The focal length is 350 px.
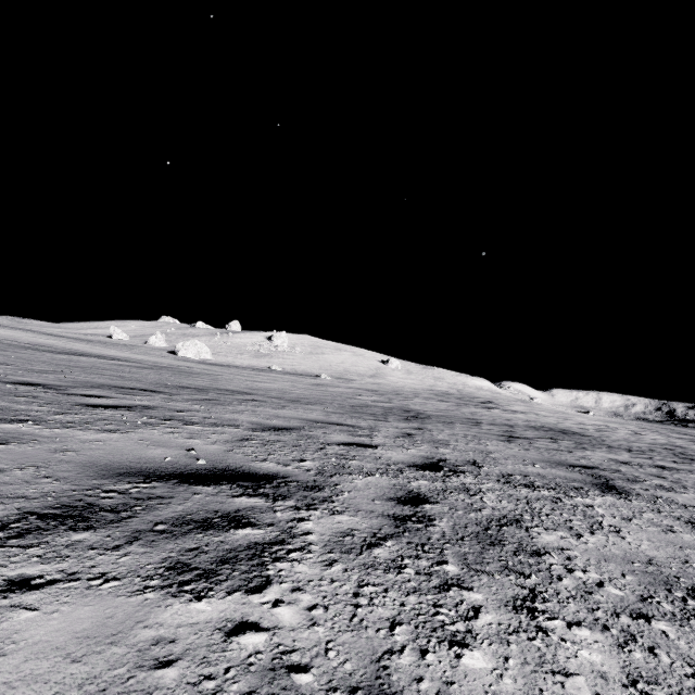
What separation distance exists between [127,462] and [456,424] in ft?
34.9

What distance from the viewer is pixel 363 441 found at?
484 centimetres

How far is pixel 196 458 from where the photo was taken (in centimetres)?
272

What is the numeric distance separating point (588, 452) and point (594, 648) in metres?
8.79

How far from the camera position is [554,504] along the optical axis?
2.95m

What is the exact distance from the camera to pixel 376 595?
1.27 metres

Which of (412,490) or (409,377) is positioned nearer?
(412,490)

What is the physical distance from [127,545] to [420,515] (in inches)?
62.6

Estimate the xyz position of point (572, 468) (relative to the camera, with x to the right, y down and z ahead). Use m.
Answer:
(3.40, 1.83, 5.25)

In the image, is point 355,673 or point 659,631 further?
point 659,631

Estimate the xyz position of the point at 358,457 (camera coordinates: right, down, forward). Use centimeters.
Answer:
(12, 117, 370)

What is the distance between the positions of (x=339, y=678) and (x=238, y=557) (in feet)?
2.13

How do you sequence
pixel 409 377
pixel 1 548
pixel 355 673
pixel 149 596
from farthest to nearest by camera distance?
pixel 409 377, pixel 1 548, pixel 149 596, pixel 355 673

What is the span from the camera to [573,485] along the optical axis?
389 cm

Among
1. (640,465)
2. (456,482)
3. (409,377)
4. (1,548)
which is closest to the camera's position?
(1,548)

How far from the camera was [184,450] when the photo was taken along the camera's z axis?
2.93 metres

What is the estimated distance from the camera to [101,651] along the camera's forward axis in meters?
0.87

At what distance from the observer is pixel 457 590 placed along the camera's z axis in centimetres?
138

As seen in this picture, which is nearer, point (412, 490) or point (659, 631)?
point (659, 631)

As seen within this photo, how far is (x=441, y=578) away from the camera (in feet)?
4.78

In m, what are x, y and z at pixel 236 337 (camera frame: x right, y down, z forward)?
(-22.58, -2.09, 70.50)

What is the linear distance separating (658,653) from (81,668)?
1.74 meters

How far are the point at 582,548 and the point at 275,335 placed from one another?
70487 millimetres
